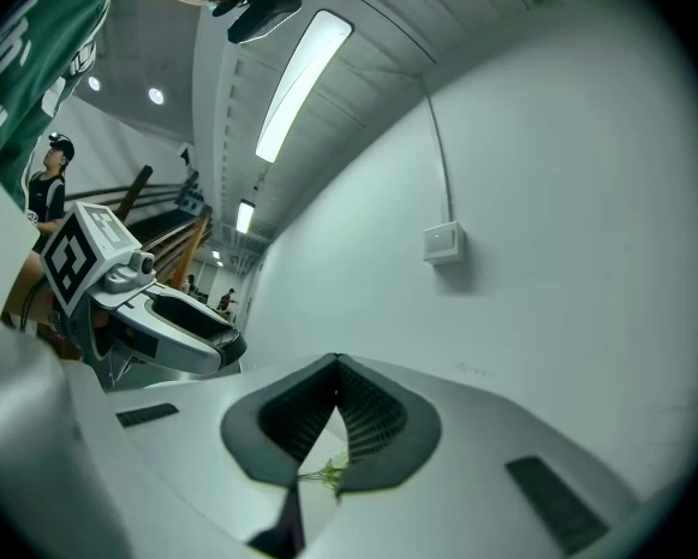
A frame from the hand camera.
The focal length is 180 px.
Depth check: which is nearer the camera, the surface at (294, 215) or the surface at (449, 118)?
The surface at (449, 118).
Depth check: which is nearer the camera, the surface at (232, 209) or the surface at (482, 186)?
The surface at (482, 186).
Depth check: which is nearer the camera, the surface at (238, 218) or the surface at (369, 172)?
The surface at (369, 172).
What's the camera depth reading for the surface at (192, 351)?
10.8 cm.
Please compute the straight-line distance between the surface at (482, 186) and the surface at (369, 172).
62.6 cm.
